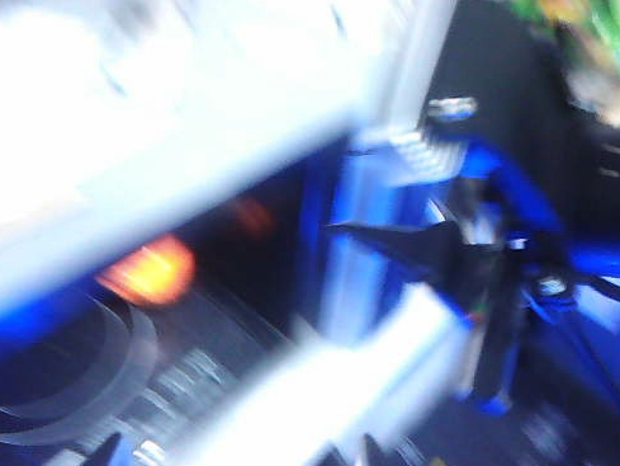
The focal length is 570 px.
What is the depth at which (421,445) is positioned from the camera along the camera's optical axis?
0.791m

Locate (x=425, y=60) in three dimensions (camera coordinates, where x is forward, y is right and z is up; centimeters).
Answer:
(16.7, 3.4, 5.0)

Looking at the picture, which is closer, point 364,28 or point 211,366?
point 211,366

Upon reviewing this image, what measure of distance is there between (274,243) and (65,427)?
8.07 inches

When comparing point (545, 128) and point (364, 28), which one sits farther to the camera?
point (364, 28)

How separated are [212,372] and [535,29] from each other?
379 millimetres

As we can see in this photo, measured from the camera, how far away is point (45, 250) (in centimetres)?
25.3

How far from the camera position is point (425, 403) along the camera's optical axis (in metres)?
0.840

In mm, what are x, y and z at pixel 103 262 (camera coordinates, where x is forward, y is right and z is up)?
(255, -92, -13)

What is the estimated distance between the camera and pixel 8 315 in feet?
0.761

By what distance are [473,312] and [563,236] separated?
0.042m

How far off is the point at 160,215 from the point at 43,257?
0.182 feet

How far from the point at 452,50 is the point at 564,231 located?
0.273 feet

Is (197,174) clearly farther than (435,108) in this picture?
Yes

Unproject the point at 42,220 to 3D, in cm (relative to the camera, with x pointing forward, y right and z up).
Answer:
(26.6, -12.5, 0.6)

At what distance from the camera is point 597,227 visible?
0.205m

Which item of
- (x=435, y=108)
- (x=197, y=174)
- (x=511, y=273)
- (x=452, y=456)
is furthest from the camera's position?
(x=452, y=456)

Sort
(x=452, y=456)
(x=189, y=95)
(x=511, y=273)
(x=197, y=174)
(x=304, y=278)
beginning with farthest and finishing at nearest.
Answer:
1. (x=452, y=456)
2. (x=304, y=278)
3. (x=189, y=95)
4. (x=197, y=174)
5. (x=511, y=273)

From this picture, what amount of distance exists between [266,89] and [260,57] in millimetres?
50

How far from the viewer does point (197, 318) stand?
0.516 m

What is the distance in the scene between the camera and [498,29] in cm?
17.8

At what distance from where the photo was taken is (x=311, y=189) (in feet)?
1.285

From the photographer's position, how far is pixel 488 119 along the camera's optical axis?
178 millimetres
